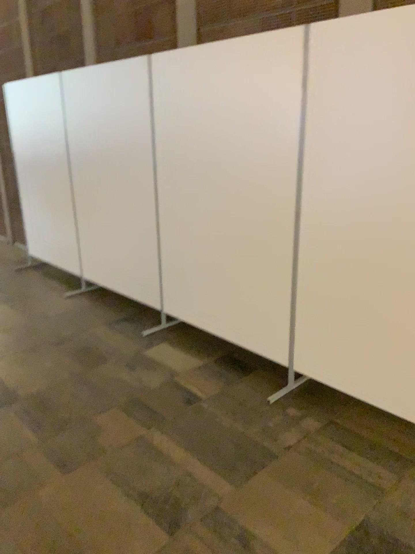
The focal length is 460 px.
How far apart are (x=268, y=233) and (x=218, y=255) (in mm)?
447

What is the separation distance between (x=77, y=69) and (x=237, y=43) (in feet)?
5.77

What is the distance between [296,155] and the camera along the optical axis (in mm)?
2344

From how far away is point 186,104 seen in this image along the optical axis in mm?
2850

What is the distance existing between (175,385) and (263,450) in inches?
29.9

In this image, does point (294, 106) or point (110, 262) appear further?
point (110, 262)

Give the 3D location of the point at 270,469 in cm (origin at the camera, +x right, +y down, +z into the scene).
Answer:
(28, 89, 213)

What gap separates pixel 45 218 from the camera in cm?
470

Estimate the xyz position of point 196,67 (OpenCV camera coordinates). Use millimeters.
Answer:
(-68, -1219, 2711)

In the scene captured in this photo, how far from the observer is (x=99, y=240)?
13.1ft

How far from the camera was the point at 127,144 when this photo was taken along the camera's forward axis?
3371 millimetres

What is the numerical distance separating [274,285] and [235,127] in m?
0.92

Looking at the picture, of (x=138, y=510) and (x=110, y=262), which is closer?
(x=138, y=510)

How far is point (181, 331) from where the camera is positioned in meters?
3.52

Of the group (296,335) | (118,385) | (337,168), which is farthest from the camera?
(118,385)

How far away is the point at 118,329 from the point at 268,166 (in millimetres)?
1799

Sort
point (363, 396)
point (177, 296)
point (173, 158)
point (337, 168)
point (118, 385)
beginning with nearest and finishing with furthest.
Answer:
1. point (337, 168)
2. point (363, 396)
3. point (118, 385)
4. point (173, 158)
5. point (177, 296)

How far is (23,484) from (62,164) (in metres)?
2.92

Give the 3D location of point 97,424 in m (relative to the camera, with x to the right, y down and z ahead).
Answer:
(-0.59, 0.79, 2.46)

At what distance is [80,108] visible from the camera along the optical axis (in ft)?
12.3

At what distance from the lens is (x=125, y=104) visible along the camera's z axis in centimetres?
329

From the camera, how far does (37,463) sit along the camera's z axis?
2189mm

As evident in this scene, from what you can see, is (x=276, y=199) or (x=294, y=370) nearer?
(x=276, y=199)
